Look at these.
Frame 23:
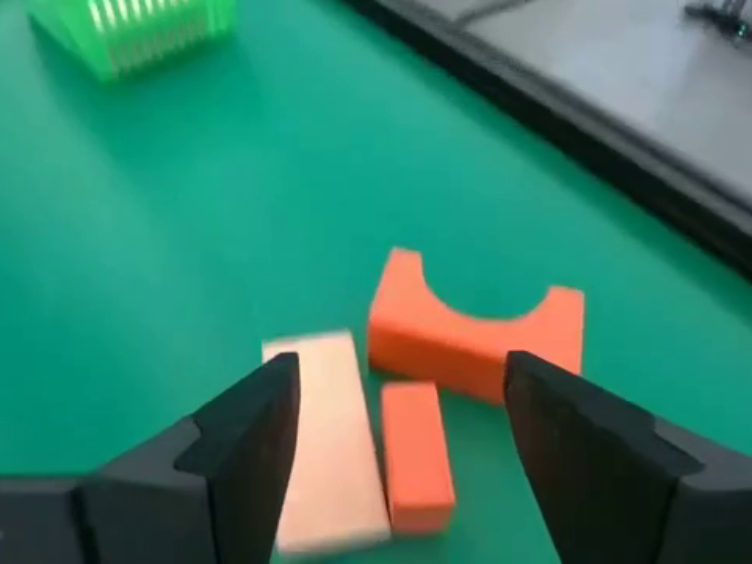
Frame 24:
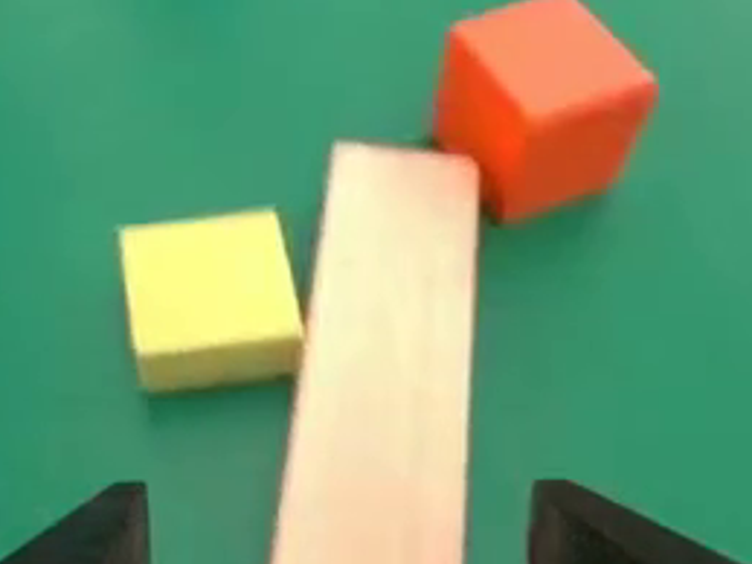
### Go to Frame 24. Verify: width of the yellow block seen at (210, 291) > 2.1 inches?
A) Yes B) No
B

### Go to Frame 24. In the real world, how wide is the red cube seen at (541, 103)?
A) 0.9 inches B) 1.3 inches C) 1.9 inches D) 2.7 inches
C

